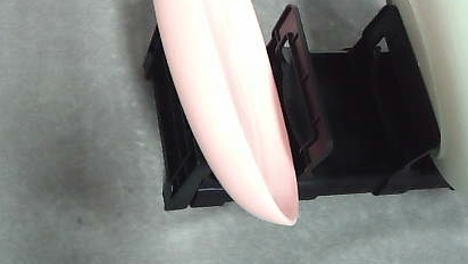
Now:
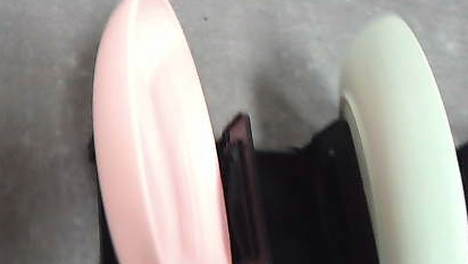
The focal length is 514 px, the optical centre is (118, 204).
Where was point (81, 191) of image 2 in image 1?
[141, 106]
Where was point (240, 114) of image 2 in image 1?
[289, 7]
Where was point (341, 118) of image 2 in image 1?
[389, 3]
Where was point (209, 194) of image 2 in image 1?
[264, 89]
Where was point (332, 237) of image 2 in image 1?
[390, 124]
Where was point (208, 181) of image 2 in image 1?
[262, 78]
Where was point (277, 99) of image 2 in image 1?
[324, 8]
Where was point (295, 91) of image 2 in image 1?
out of view
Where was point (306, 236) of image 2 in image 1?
[364, 128]
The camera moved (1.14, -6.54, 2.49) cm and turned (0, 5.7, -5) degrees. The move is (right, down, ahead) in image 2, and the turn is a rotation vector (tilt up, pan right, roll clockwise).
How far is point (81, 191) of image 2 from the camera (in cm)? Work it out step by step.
In image 1: (141, 106)
Lens distortion: small
Corrected for the turn = (141, 106) rotated by (0, -5.7, 5) degrees = (98, 106)
Shift in y = 106 − 191 = -85 px
Pixels from centre = 106 − 204 = -98 px
Depth = (focal length × move down − pixels from centre × move ahead) / shift = (514 × (-6.54) − (-98) × 2.49) / (-85) = (-3361.56 − (-244.02)) / (-85) = -3117.54 / (-85) = 36.7 cm
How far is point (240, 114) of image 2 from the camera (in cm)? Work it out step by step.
In image 1: (289, 7)
Lens distortion: small
Corrected for the turn = (289, 7) rotated by (0, -5.7, 5) degrees = (250, 26)
Shift in y = 26 − 114 = -88 px
Pixels from centre = 26 − 204 = -178 px
Depth = (focal length × move down − pixels from centre × move ahead) / shift = (514 × (-6.54) − (-178) × 2.49) / (-88) = (-3361.56 − (-443.22)) / (-88) = -2918.34 / (-88) = 33.2 cm
